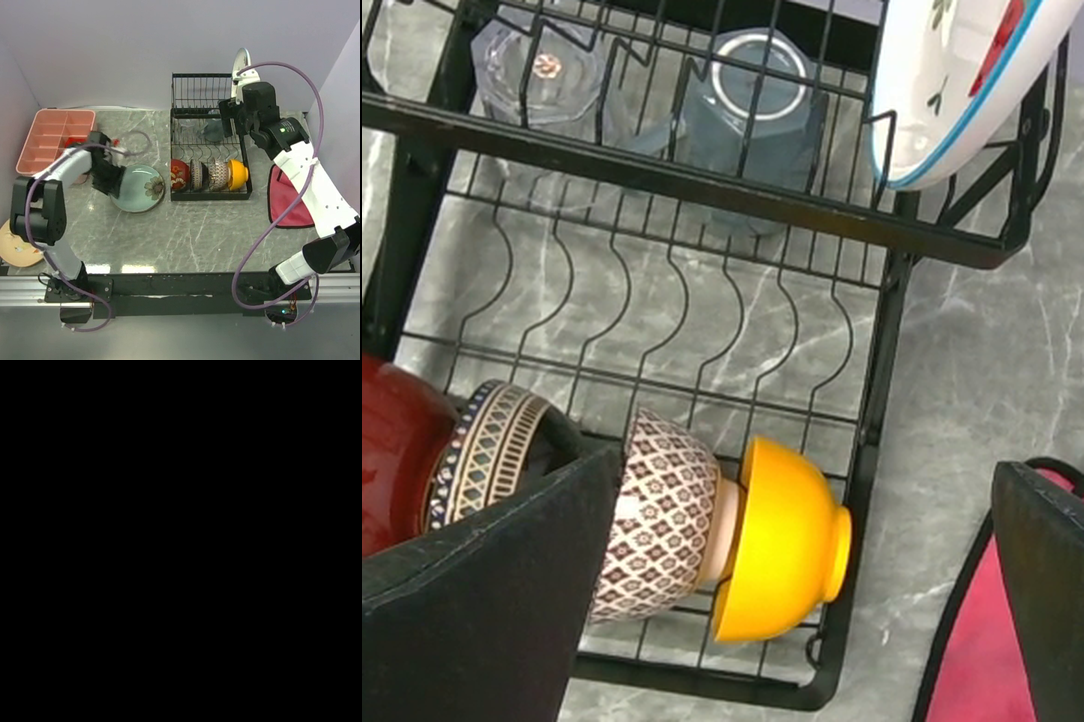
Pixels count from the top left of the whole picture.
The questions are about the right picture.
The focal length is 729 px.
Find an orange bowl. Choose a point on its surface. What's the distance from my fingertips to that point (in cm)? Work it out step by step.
Where the fingertips would meet: pixel (796, 476), depth ~ 14.9 cm
Orange bowl: pixel (781, 538), depth ~ 35.2 cm
Ahead = object depth - fingertip depth = 35.2 - 14.9 = 20.3 cm
Right of the fingertips ~ -1.5 cm
Down from the fingertips ~ 5.5 cm
Total distance = sqrt(ahead**2 + right**2 + down**2) = sqrt(20.3**2 + (-1.5)**2 + 5.5**2) = 21.1 cm
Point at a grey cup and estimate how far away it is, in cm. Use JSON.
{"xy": [754, 103], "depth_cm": 28.2}
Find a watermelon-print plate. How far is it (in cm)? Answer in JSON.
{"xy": [976, 39], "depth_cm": 22.8}
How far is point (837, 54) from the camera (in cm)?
48.1
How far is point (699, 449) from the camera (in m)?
0.37
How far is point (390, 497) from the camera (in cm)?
32.5
